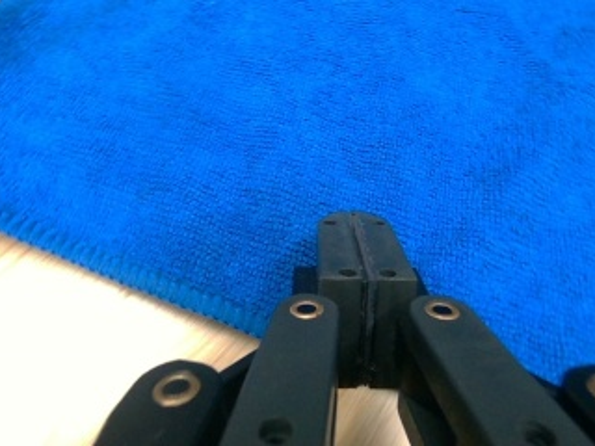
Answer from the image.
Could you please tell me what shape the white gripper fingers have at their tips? The gripper fingers are actually black rather than white, and their tips are rounded.
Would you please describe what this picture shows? A black gripper with its fingers closed together reaches over a bright blue textured cloth lying on a pale wood-look surface.
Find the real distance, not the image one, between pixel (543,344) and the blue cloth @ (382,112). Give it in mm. 90 mm.
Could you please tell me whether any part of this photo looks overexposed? Yes, the surface at the lower left is so bright that it looks washed out.
